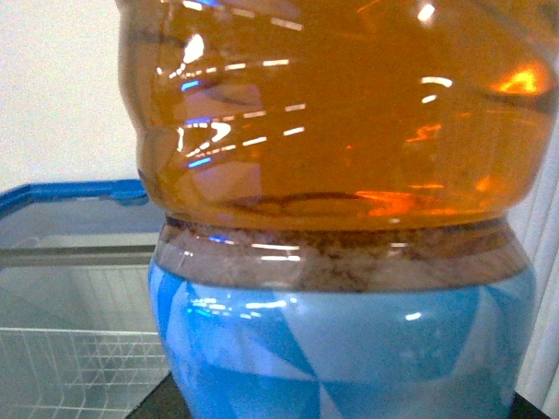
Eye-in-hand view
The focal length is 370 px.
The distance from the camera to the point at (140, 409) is 3 in.
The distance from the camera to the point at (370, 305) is 3 in.
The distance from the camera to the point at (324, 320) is 3 in.
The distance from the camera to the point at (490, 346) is 6 in.
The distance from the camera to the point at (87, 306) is 27 in.
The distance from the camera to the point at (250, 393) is 3 in.
